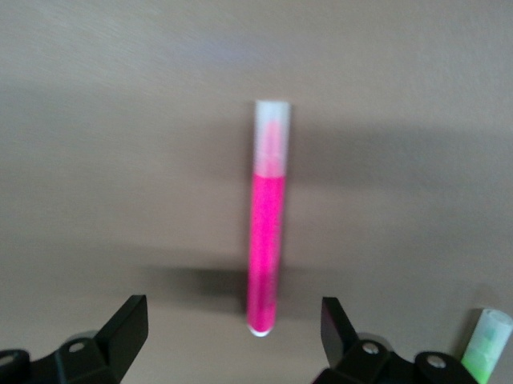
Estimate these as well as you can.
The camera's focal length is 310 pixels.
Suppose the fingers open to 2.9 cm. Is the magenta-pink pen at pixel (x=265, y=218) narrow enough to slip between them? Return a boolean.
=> true
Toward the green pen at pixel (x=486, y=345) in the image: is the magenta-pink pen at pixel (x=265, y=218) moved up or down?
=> down
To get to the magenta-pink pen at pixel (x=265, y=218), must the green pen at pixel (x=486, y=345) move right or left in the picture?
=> left
